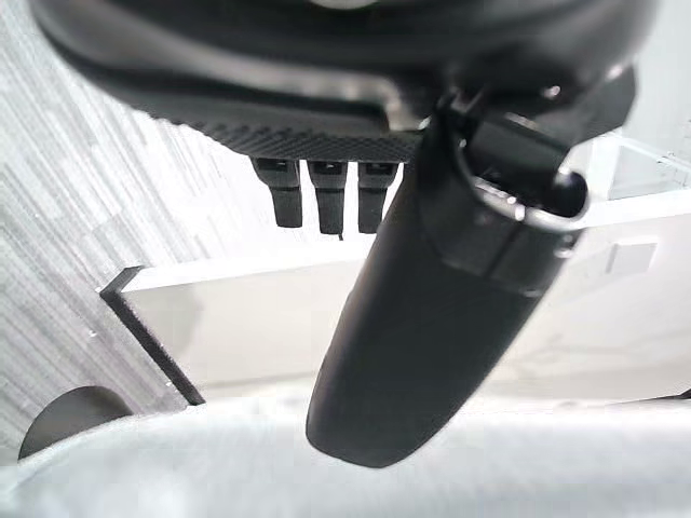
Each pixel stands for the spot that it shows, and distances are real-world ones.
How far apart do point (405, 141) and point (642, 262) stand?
83.6 centimetres

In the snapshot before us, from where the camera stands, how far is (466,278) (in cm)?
6.3

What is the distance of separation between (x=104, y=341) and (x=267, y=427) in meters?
0.906

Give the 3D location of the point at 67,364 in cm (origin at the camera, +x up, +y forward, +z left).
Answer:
(-21.1, 74.2, 66.8)

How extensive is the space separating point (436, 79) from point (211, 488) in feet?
0.489

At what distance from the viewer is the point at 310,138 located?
65mm

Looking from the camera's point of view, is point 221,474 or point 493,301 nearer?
point 493,301

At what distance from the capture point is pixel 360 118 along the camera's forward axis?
0.057m

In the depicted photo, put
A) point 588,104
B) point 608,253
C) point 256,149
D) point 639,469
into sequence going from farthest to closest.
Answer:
point 608,253 > point 639,469 > point 256,149 > point 588,104

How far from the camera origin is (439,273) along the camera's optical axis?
0.064 m

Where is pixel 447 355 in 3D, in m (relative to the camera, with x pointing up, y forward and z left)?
(-0.019, 0.076, -0.020)

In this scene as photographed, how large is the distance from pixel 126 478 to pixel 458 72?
169 millimetres

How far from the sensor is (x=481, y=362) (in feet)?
0.247

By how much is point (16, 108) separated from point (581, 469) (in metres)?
0.975

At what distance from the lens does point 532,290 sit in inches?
2.45

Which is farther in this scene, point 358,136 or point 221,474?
point 221,474

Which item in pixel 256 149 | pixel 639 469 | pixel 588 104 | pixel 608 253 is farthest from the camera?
pixel 608 253

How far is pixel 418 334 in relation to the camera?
0.242 ft

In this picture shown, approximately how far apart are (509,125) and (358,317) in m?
0.049

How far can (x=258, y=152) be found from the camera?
74 mm

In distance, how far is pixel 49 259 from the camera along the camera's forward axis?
27.29 inches

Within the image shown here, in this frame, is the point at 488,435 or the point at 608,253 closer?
the point at 488,435

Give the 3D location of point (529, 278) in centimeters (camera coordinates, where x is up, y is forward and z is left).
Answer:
(-0.1, 6.1, -3.1)
